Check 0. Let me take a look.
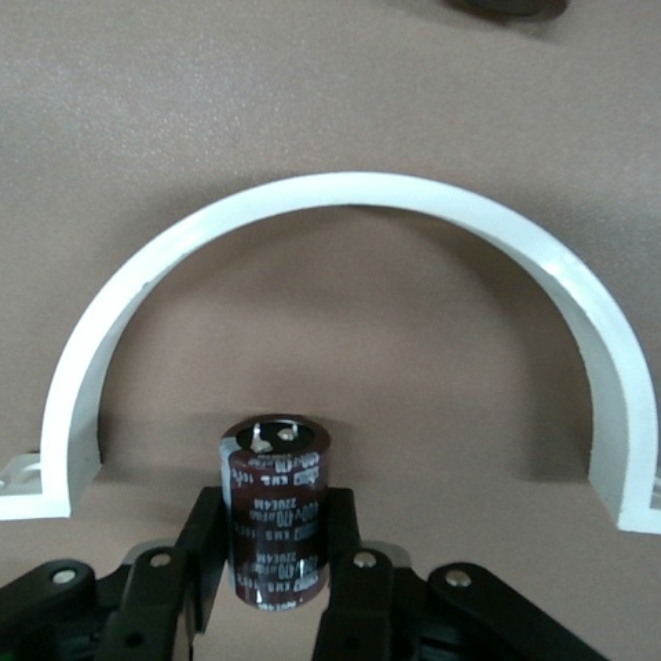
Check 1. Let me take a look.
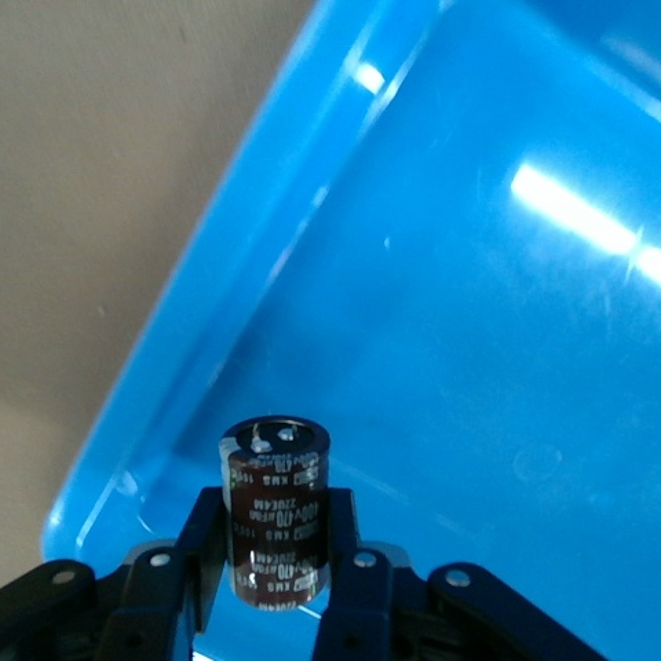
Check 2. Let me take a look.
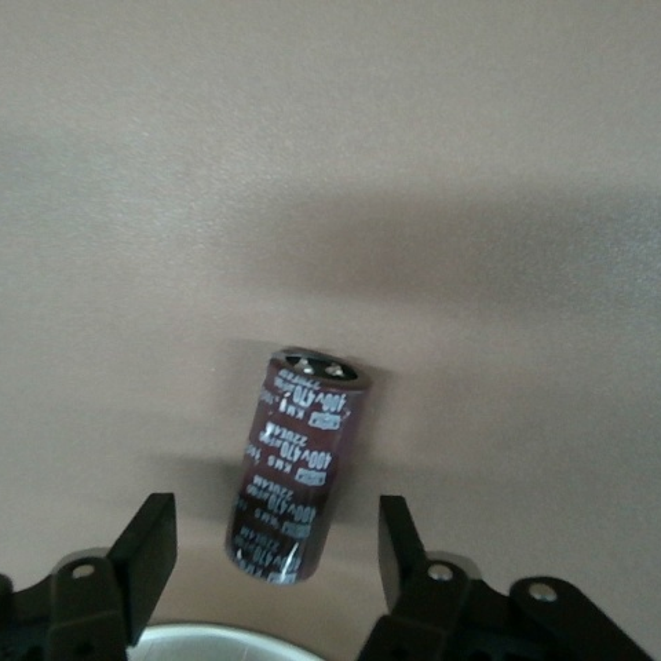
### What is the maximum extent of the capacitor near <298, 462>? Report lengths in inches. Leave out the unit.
2.6

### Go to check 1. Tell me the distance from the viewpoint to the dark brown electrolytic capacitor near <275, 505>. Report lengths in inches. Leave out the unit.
5.3

